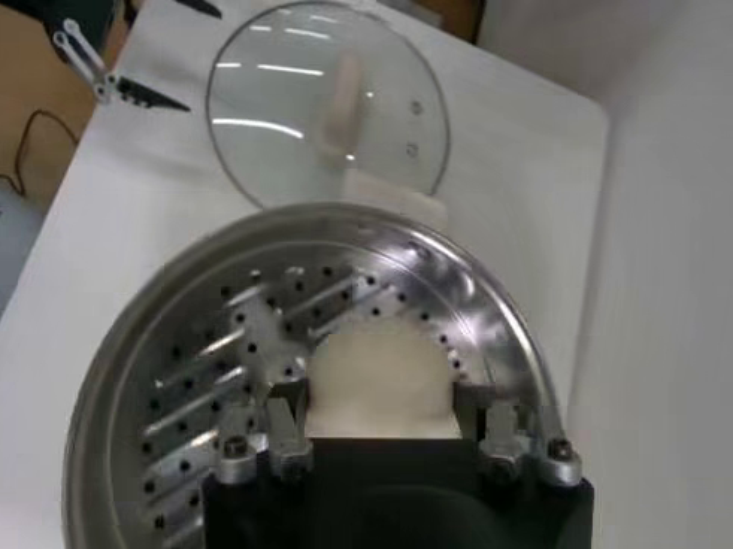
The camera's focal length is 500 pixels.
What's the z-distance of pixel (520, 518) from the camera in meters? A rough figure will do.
0.13 m

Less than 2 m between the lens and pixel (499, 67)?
yes

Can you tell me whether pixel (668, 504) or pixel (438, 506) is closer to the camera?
pixel (438, 506)

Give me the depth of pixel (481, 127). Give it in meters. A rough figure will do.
0.63 m

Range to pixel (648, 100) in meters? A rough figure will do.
0.64 m

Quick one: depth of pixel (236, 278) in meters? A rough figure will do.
0.35 m

